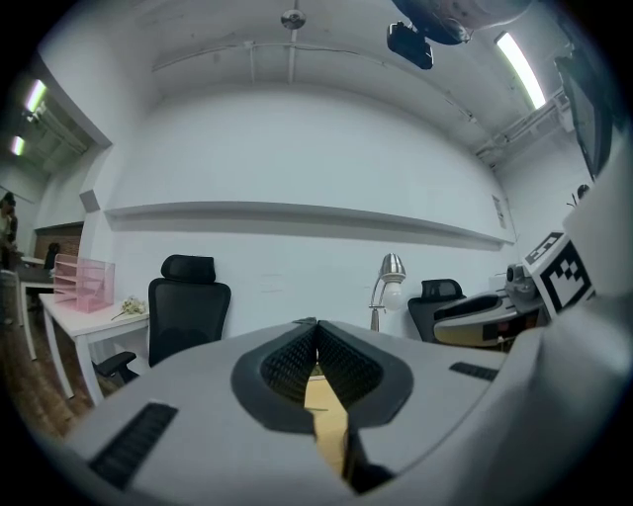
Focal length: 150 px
I want to know how far point 292,265 is from the camera.
[A] 0.34 metres [B] 0.56 metres [C] 0.21 metres [D] 0.92 metres
Answer: D
How far from point 431,241 is point 415,313?
[A] 0.70 metres [B] 1.22 metres
Answer: A
Now find how far point 374,283 is from point 320,199.
[A] 0.31 metres [B] 0.67 metres
Answer: B
Work out whether point 374,283 or point 361,372 is the more distant one.
[A] point 361,372 [B] point 374,283
Answer: B
Quick one: depth of point 431,241?
[A] 1.15 metres [B] 0.53 metres
Answer: A
depth from camera for point 293,185
[A] 0.44 metres [B] 0.23 metres [C] 0.85 metres
Answer: C
What's the depth to point 415,313?
[A] 0.45 metres [B] 0.85 metres
Answer: B
Measure how far point 361,372 and point 293,185 are from each other.
[A] 0.93 metres [B] 1.71 metres
Answer: A
